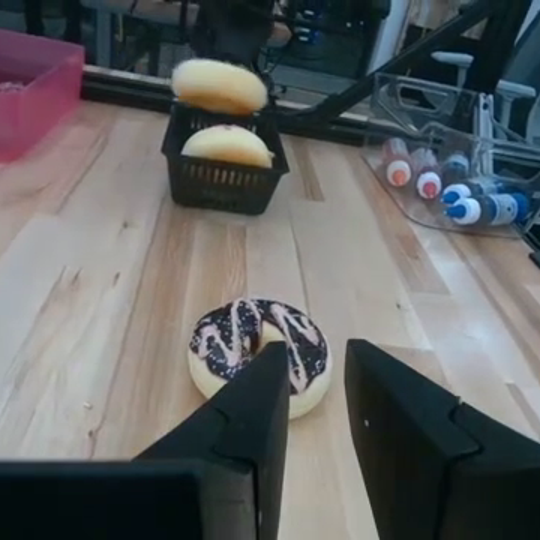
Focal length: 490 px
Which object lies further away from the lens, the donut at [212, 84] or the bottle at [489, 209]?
It would be the bottle.

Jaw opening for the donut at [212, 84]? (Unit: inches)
About 1.7 inches.

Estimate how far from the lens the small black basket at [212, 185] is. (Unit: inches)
Maybe 17.2 inches.

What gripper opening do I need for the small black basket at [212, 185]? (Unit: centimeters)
Around 11.1 centimeters, I'd say.

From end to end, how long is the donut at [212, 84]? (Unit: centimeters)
Roughly 8.8 centimeters.

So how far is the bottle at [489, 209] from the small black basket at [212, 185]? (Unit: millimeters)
306 millimeters or so.

